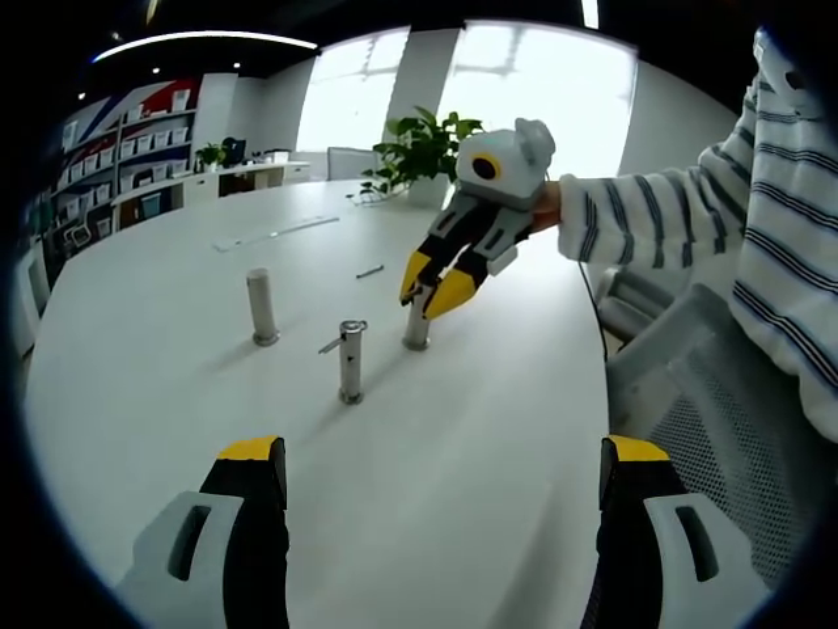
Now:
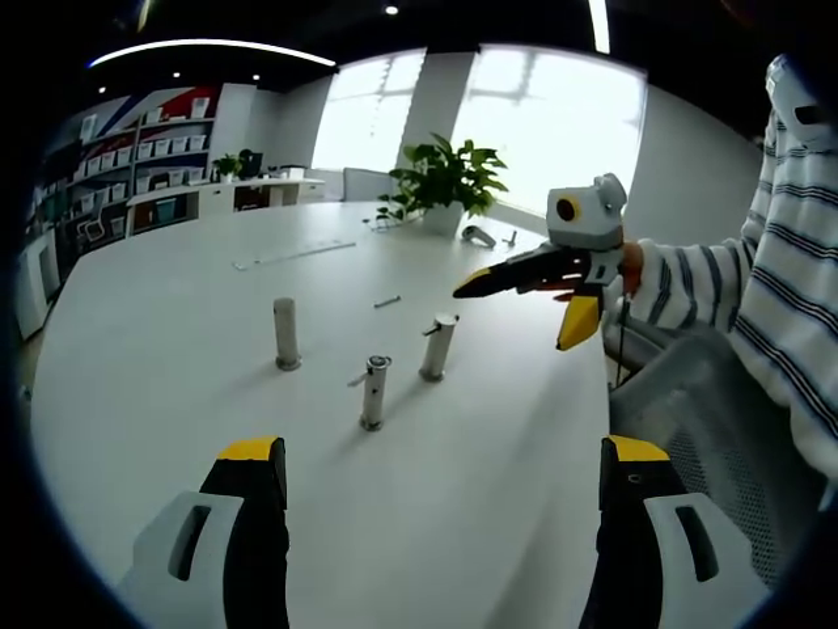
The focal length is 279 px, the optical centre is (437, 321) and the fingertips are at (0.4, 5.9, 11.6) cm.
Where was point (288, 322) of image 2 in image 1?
[262, 295]
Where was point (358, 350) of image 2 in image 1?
[337, 321]
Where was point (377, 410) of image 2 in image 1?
[356, 381]
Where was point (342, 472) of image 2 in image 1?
[324, 447]
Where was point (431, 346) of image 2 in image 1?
[412, 314]
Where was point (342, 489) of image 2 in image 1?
[322, 467]
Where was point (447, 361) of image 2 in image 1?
[430, 328]
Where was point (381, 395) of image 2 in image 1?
[358, 363]
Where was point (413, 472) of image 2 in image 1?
[396, 446]
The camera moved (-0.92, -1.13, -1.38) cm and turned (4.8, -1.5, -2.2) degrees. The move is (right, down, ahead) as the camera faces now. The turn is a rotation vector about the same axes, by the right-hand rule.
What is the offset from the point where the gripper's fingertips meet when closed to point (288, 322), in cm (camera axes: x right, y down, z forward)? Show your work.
In image 1: (262, 295)
Lens distortion: too large to triangulate
Estimated depth ≈ 21.0 cm
Right of the camera ≈ -12.5 cm
Down from the camera ≈ 0.1 cm
From the fingertips = (right, down, depth) − fingertips = (-12.5, 0.1, 21.0) − (0.4, 5.9, 11.6) = (-12.9, -5.8, 9.4) cm
Between the fingers? no
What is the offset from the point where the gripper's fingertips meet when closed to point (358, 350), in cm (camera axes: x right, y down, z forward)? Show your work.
In image 1: (337, 321)
Lens distortion: too large to triangulate
Estimated depth ≈ 28.3 cm
Right of the camera ≈ -8.3 cm
Down from the camera ≈ 3.1 cm
From the fingertips = (right, down, depth) − fingertips = (-8.3, 3.1, 28.3) − (0.4, 5.9, 11.6) = (-8.7, -2.8, 16.7) cm
Between the fingers? no
